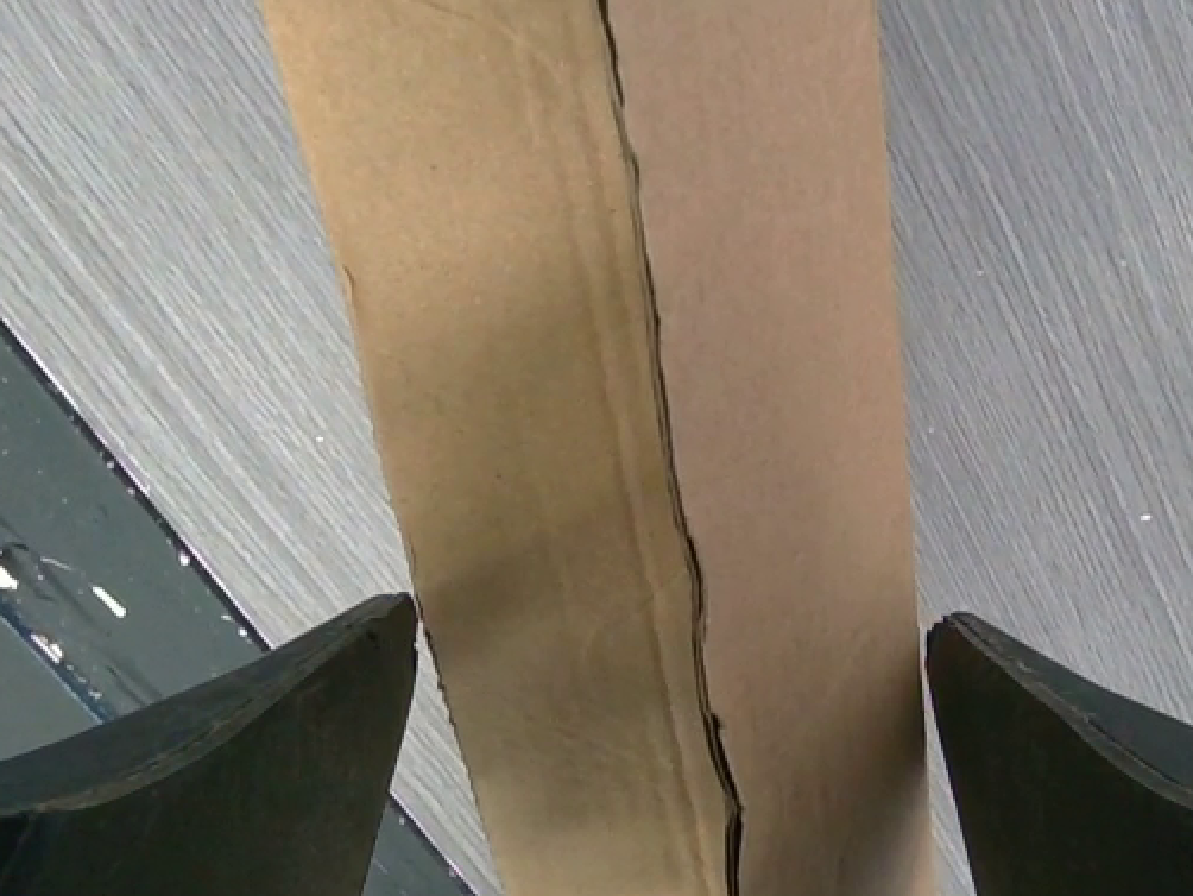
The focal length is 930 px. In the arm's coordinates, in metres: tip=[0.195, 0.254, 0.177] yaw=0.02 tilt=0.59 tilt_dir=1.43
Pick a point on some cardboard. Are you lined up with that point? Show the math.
Cardboard: at (600, 162)
Spot straight below the gripper: (668, 624)
Error right in the picture ≈ -0.010 m
Error up in the picture ≈ 0.067 m
Picture right, in the arm's axes = (cos(yaw), sin(yaw)) = (cos(0.02), sin(0.02)) = (1.000, 0.020)
Picture up, in the arm's axes = (-sin(yaw), cos(yaw)) = (-0.020, 1.000)
Move = error right × picture right + error up × picture up = -0.010 × (1.000, 0.020) + 0.067 × (-0.020, 1.000) = (-0.011, 0.067) m
Target = tip + move = (0.195, 0.254) + (-0.011, 0.067) = (0.184, 0.321) m
Distance to move = √((-0.011)² + 0.067²) = 0.068 m
Lined up (within 0.02 m)? 0.068 ≥ 0.02, so no
